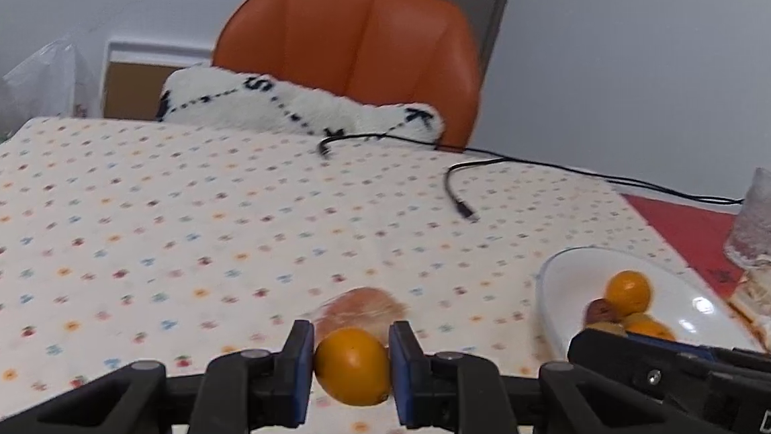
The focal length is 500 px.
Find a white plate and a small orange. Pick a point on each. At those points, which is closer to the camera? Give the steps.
White plate: pixel (573, 276), depth ≈ 34.8 cm
Small orange: pixel (350, 358), depth ≈ 14.1 cm
Comparison: 14.1 < 34.8
Closer to the camera: small orange
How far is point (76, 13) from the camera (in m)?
1.396
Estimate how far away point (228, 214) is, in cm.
37.0
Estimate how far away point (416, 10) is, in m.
0.870
